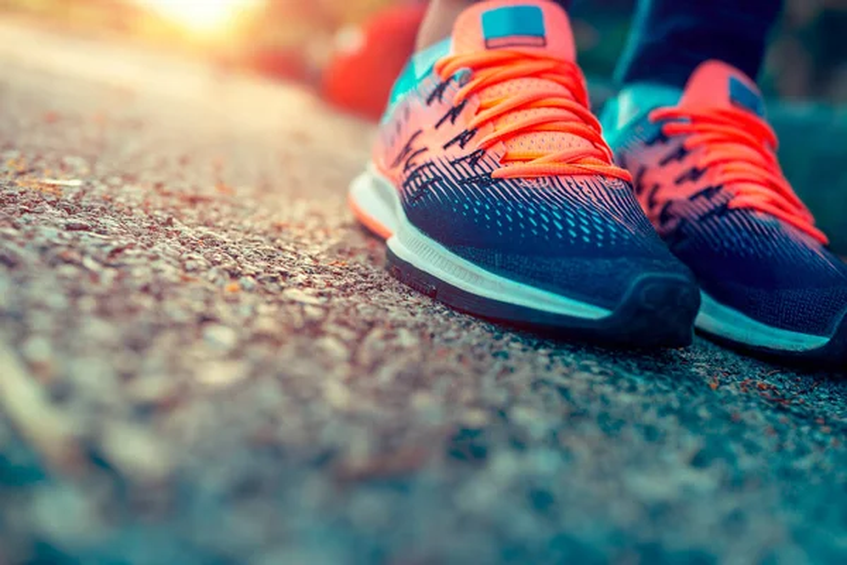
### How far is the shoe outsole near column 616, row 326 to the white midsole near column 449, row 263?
4.0 inches

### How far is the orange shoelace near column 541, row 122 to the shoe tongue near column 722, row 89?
6.7 inches

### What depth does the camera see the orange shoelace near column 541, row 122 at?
18.7 inches

